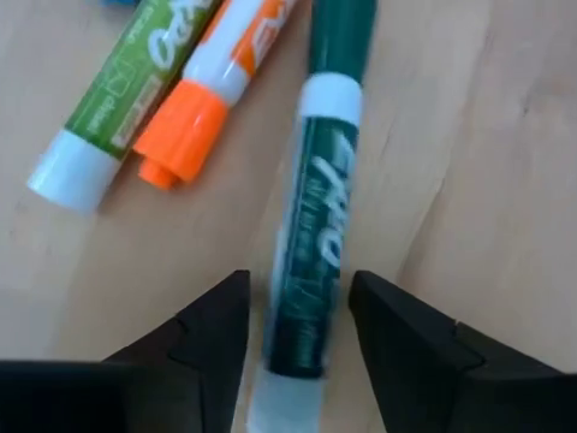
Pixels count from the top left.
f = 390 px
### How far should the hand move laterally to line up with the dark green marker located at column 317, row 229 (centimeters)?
Right by 0.2 cm.

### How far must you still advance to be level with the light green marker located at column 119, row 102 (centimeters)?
~1.0 cm.

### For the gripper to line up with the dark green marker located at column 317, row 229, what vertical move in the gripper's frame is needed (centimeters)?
Up by 2.1 cm.

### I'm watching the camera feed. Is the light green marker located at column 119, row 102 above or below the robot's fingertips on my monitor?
Above.

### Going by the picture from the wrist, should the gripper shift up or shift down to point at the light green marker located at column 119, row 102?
Up.

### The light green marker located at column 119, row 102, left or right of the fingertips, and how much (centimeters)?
Left by 4.9 cm.

